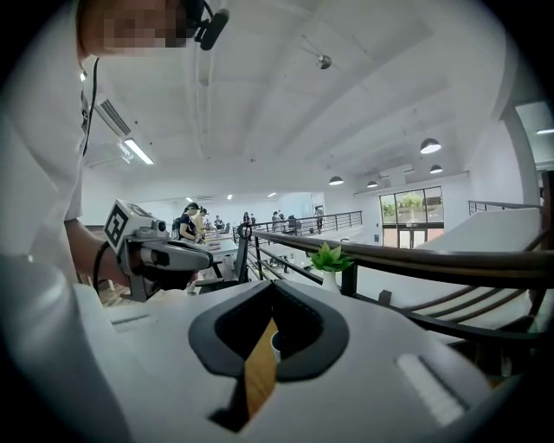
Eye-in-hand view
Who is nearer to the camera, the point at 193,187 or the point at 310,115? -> point at 310,115
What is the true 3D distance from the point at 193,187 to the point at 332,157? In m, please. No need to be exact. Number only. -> 5.4
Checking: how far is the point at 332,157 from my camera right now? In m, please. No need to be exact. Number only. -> 4.8
